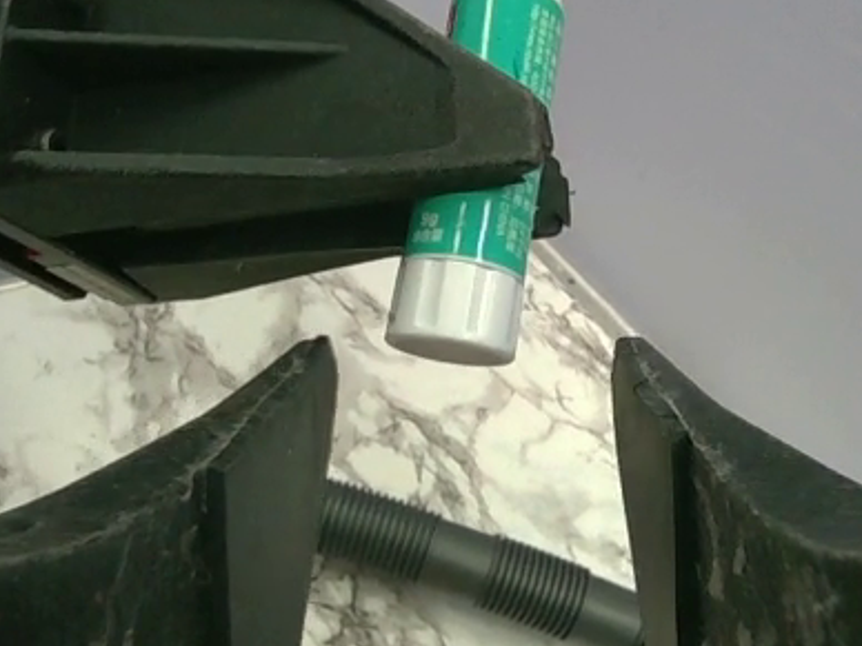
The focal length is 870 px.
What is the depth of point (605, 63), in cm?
76.0
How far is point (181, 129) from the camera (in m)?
0.135
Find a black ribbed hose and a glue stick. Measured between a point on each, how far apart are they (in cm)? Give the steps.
Black ribbed hose: at (372, 529), depth ≈ 52.0 cm
Glue stick: at (456, 311), depth ≈ 12.5 cm
Offset in the image plane ≈ 17.6 cm
Depth offset = 52.0 - 12.5 = 39.5 cm
Distance = √(offset in the image plane² + depth offset²) = √(17.6² + 39.5²) = 43.2 cm
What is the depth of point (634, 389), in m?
0.125
